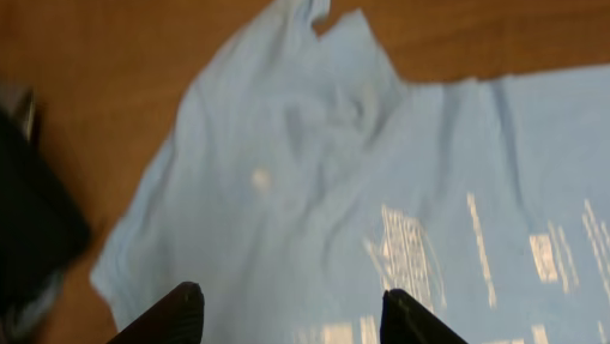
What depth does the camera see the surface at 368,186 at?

The depth is 13.6 in.

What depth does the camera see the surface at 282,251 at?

The depth is 12.8 in.

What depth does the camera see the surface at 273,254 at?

The depth is 12.8 in.

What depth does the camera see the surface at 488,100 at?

The depth is 14.9 in.

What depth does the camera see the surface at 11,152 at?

The depth is 8.6 in.

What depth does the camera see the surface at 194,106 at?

The depth is 13.1 in.

